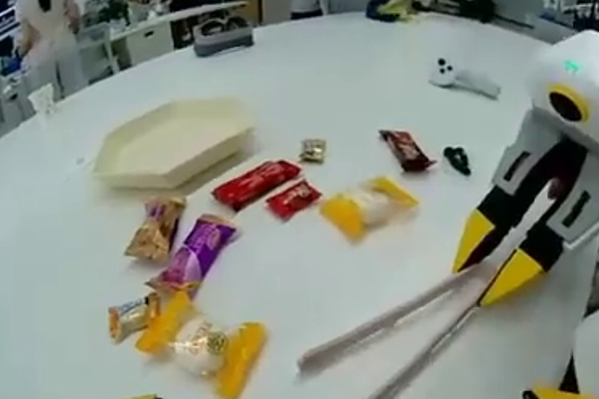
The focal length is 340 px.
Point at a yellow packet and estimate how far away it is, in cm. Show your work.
Pixel: (369, 205)
Endpoints: (357, 187), (379, 224)
Apparent size = sqrt((379 - 357)^2 + (224 - 187)^2) = 43 px
Physical size ≈ 3.7 cm
Distance from the camera = focal length * physical size / apparent size = 340 * 3.7 / 43 = 29.3 cm
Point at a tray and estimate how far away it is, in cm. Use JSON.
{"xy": [173, 142], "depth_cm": 39.3}
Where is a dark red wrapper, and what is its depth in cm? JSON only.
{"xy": [240, 190], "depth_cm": 29.9}
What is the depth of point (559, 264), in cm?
24.8
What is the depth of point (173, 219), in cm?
27.8
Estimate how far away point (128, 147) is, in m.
0.389
